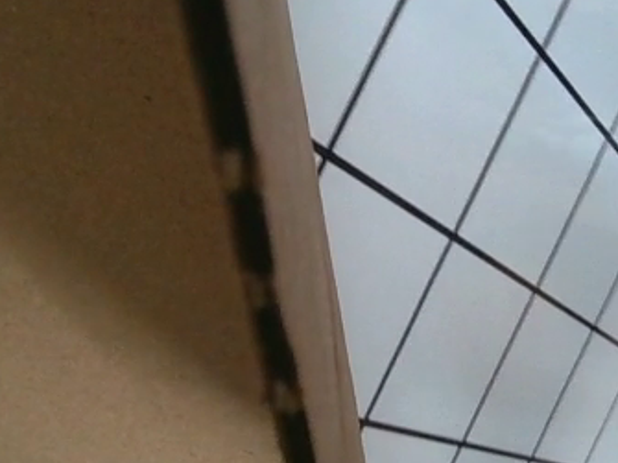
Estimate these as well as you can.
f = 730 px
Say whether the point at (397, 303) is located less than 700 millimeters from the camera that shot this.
yes
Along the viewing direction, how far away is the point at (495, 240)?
The point at (495, 240) sits about 37.9 centimeters away.
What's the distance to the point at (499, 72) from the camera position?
I'd say 33.8 centimeters.
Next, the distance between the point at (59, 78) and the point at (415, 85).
The distance is about 15.3 centimeters.
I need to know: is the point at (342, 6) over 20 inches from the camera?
no
